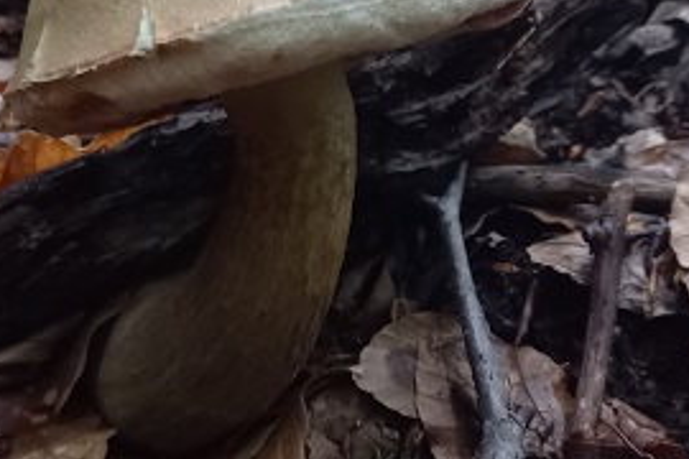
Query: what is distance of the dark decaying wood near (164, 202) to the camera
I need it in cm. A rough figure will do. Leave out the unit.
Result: 33
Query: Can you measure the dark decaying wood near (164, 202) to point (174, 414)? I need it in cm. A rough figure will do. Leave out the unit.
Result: 5
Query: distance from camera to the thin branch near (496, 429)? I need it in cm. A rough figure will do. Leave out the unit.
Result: 28
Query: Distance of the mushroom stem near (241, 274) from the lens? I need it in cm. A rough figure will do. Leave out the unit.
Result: 31
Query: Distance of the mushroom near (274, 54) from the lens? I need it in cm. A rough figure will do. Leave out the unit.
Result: 24
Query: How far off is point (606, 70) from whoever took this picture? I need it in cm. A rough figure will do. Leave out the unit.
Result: 41
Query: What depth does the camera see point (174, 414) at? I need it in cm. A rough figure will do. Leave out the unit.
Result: 32
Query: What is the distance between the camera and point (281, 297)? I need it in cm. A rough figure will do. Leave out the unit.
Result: 31
